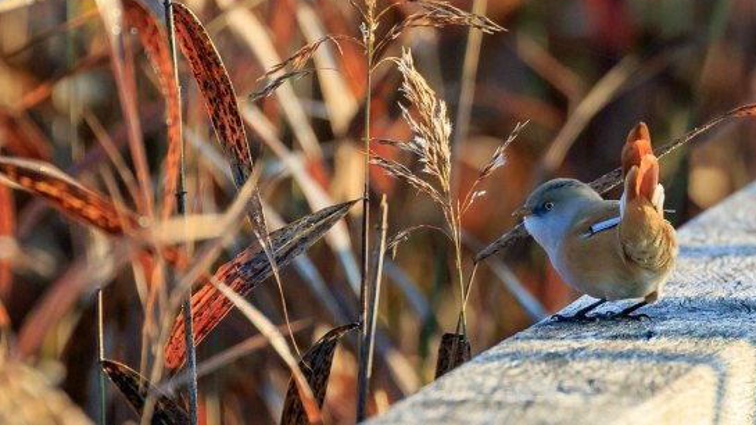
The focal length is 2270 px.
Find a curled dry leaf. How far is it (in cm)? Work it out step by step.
Pixel: (221, 106)
Endpoints: (179, 3), (279, 281)
Apparent size = √((279 − 179)² + (281 − 3)²) = 295 px
Real size ≈ 15.2 cm
Distance = focal length × real size ÷ apparent size = 2270 × 15.2 ÷ 295 = 117.0 cm
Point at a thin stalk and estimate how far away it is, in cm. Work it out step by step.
Pixel: (364, 252)
Endpoints: (361, 421), (369, 27)
Apparent size = √((369 − 361)² + (421 − 27)²) = 394 px
Real size ≈ 19.5 cm
Distance = focal length × real size ÷ apparent size = 2270 × 19.5 ÷ 394 = 112.3 cm
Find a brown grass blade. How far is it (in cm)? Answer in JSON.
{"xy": [683, 140], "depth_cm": 117.0}
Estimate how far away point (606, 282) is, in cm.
115.3
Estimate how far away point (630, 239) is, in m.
1.13
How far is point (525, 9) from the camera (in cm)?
226.0
